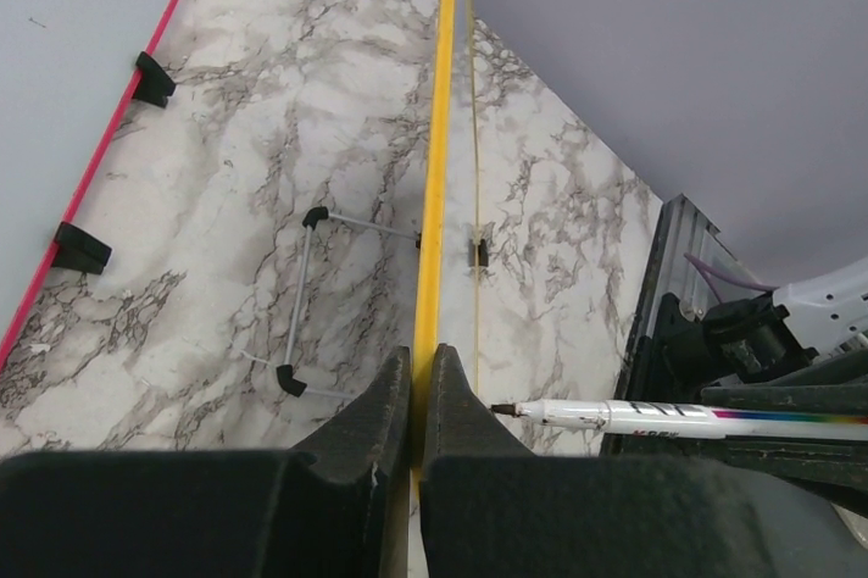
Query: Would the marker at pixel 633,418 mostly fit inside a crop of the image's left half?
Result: no
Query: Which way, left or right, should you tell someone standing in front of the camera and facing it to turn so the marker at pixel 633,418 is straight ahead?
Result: left
